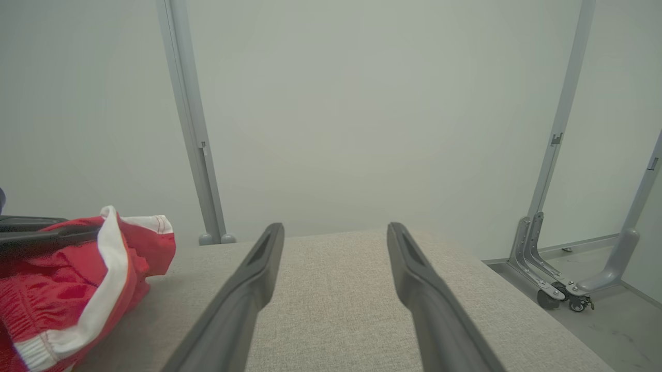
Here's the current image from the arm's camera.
> If I drew a straight line from pixel [345, 61] to pixel [616, 261], how long would it be? Answer in millimetres. A rough figure will do.
about 992 mm
> What distance is there between pixel [495, 117] and pixel [607, 68]? Answer in millimetres. A rough figure will do.
about 354 mm
> Let me know the depth of pixel [607, 68]. Answer in millimetres. A rough figure will do.
about 678 mm
> Which has more distance from the camera: pixel [495, 117] or pixel [294, 270]?
pixel [495, 117]
> How far into the scene is pixel [407, 61], counting from the camera? Answer in millimetres. A rough figure will do.
about 638 mm
> From pixel [407, 61], how far is pixel [294, 270]? Answer in millimetres. A rough figure will do.
about 589 mm
